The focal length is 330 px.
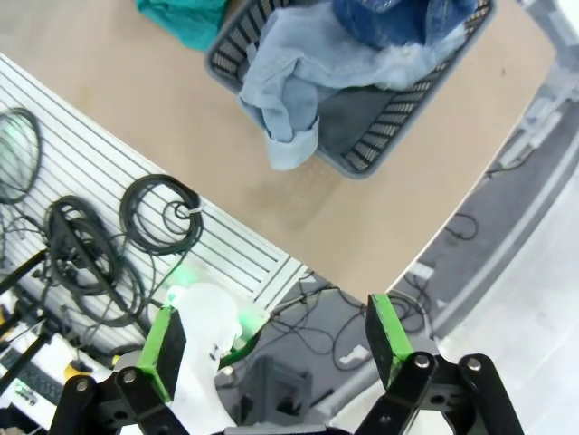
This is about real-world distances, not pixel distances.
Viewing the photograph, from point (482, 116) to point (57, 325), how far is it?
1.044 metres

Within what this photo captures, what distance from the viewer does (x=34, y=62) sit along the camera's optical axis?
1.341ft

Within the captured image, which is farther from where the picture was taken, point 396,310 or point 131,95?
point 396,310

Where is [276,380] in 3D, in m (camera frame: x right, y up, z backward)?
(-0.067, -0.793, -1.579)

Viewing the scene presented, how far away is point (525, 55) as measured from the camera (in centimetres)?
39.8

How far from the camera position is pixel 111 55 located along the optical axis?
415mm

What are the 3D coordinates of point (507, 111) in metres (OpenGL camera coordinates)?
(0.354, 0.187, -0.431)

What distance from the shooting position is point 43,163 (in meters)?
0.608

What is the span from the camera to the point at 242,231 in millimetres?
647

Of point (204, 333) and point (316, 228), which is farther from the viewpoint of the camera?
point (204, 333)

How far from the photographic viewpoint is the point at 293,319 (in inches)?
62.39

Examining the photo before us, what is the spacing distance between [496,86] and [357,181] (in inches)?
11.19

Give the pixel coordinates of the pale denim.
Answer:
(289,82)

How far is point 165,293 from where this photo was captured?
0.692 metres

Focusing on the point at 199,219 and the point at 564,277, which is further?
the point at 564,277

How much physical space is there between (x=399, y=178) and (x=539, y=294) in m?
1.175

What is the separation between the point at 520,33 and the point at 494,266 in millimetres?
1319

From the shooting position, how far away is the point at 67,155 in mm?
604
